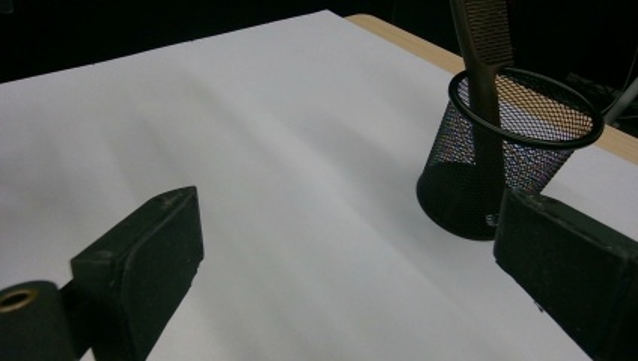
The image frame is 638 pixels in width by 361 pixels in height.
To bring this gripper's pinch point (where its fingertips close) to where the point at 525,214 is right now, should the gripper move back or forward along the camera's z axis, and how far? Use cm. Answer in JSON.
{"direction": "back", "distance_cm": 3.9}

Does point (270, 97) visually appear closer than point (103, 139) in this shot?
No

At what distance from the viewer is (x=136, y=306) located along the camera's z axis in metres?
0.060

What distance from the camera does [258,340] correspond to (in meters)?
0.191

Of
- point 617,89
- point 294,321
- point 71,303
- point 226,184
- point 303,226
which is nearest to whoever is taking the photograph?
point 71,303

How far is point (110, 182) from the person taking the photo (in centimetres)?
27.1

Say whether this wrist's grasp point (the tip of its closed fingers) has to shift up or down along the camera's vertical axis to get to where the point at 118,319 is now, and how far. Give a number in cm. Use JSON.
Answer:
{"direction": "down", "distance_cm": 1.8}

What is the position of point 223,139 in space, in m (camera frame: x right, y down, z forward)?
(-0.091, -0.040, 0.316)

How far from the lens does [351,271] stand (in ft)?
0.737

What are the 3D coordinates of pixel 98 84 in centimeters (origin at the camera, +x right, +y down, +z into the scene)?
(-25.1, -10.9, 37.1)

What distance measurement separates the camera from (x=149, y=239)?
64 mm

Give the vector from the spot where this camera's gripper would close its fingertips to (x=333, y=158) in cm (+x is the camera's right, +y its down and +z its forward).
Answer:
(0.5, -2.6, 19.1)

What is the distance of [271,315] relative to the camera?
20.1cm

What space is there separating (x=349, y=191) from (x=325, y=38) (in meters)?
0.306

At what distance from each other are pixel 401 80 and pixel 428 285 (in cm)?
27.5

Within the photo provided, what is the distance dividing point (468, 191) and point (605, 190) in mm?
167

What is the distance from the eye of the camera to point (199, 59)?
42.3 cm

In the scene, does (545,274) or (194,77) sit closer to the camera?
(545,274)

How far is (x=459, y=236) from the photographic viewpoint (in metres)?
0.249

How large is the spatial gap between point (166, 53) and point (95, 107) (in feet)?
0.436

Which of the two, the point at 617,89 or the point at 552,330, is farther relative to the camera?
the point at 617,89

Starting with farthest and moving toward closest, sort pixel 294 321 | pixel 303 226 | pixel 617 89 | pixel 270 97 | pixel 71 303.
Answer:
pixel 617 89
pixel 270 97
pixel 303 226
pixel 294 321
pixel 71 303

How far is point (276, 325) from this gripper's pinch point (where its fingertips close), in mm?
123

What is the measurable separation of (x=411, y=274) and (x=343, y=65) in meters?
0.300

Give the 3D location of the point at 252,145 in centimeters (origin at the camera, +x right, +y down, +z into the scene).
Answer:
(-6.3, -3.3, 31.2)

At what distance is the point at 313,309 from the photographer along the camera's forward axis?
206 millimetres

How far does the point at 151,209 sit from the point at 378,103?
331 millimetres
